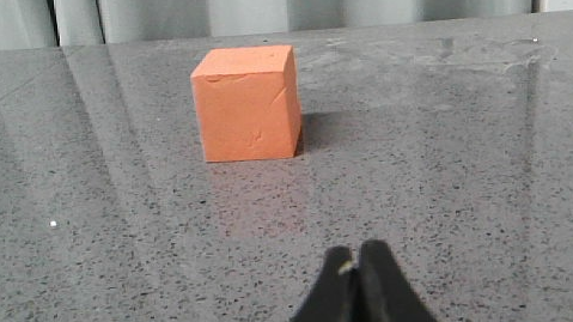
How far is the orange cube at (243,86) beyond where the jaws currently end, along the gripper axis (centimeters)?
Around 26.3 centimeters
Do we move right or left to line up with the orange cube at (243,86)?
Left
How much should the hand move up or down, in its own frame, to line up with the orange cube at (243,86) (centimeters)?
Down: 3.7 centimeters
